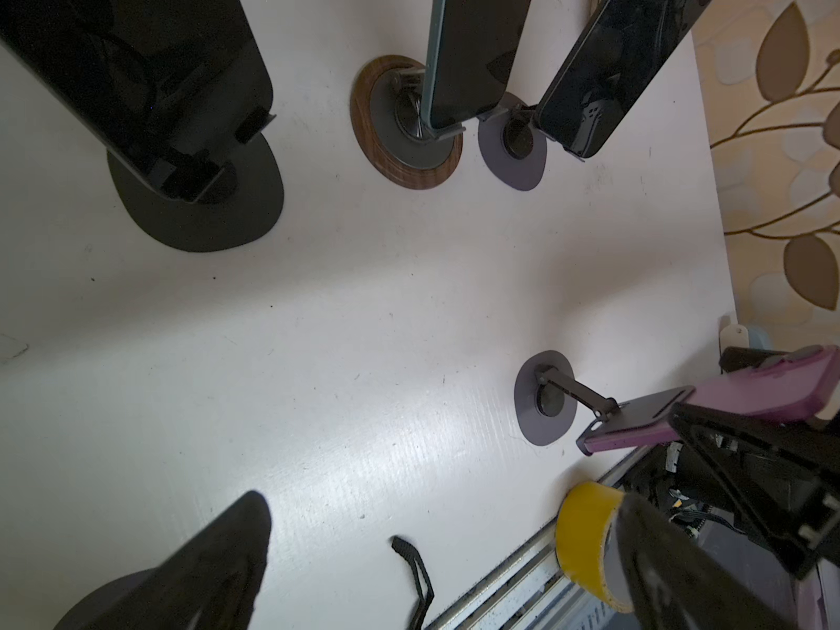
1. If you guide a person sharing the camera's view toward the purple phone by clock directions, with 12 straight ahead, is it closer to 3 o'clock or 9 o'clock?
3 o'clock
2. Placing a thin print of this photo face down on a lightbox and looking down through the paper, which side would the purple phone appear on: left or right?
left
